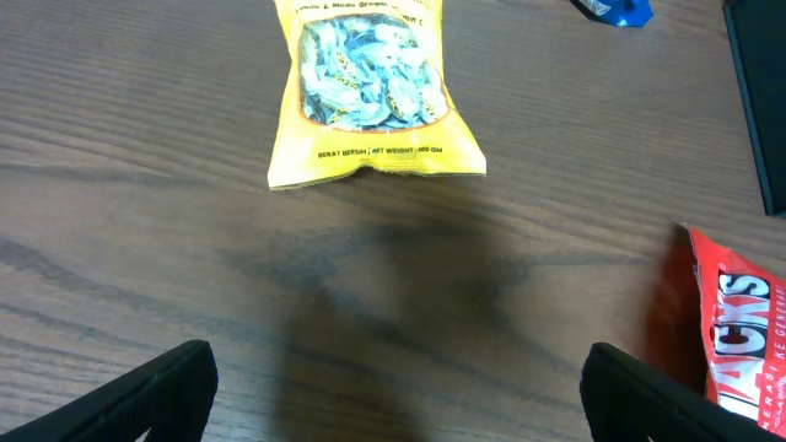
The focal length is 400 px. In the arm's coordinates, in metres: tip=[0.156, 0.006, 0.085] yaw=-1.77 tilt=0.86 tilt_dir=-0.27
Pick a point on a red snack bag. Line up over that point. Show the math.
Red snack bag: at (743, 294)
Spot straight below the gripper: (376, 377)
Gap right in the picture ~ 0.174 m
Gap up in the picture ~ 0.037 m
Picture right, in the arm's axes = (cos(yaw), sin(yaw)) = (cos(-1.77), sin(-1.77)) = (-0.198, -0.980)
Picture up, in the arm's axes = (-sin(yaw), cos(yaw)) = (0.980, -0.198)
Move = gap right * picture right + gap up * picture up = 0.174 * (-0.198, -0.980) + 0.037 * (0.980, -0.198) = (0.002, -0.178) m
Target = tip + move = (0.156, 0.006) + (0.002, -0.178) = (0.158, -0.172) m
Distance to move = sqrt(0.002**2 + (-0.178)**2) = 0.178 m
Lined up to begin with (within 0.02 m)? 0.178 >= 0.02, so no
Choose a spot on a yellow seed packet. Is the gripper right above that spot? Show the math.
Yellow seed packet: at (370, 116)
Spot straight below the gripper: (376, 377)
Gap right in the picture ~ -0.008 m
Gap up in the picture ~ 0.124 m
Picture right, in the arm's axes = (cos(yaw), sin(yaw)) = (cos(-1.77), sin(-1.77)) = (-0.198, -0.980)
Picture up, in the arm's axes = (-sin(yaw), cos(yaw)) = (0.980, -0.198)
Move = gap right * picture right + gap up * picture up = -0.008 * (-0.198, -0.980) + 0.124 * (0.980, -0.198) = (0.123, -0.017) m
Target = tip + move = (0.156, 0.006) + (0.123, -0.017) = (0.279, -0.011) m
Distance to move = sqrt(0.123**2 + (-0.017)**2) = 0.124 m
Lined up (within 0.02 m)? 0.124 >= 0.02, so no
